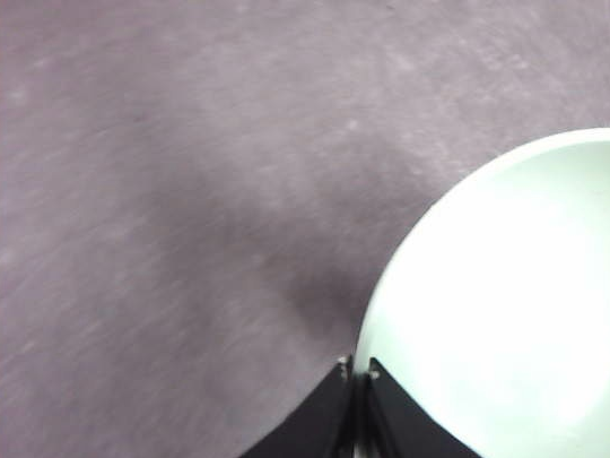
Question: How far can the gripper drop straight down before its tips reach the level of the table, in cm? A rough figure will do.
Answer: 21cm

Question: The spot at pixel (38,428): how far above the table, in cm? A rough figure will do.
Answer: 0cm

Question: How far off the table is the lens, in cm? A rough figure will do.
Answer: 34cm

